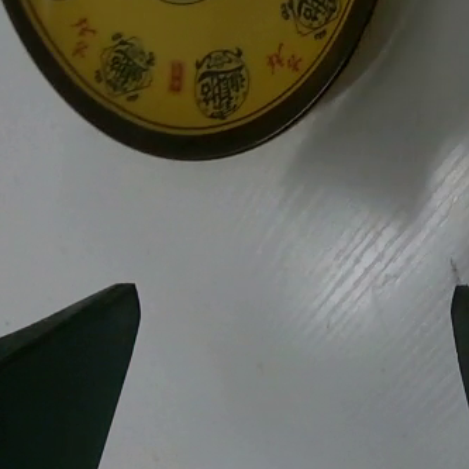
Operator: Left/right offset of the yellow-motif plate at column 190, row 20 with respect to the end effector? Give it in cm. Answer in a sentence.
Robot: The left/right gap between the gripper fingers and the yellow-motif plate measures 3.5 centimeters left.
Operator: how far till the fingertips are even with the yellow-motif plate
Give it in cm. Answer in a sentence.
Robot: Measured along the approach axis, the fingertips are short of the yellow-motif plate by 8.6 centimeters.
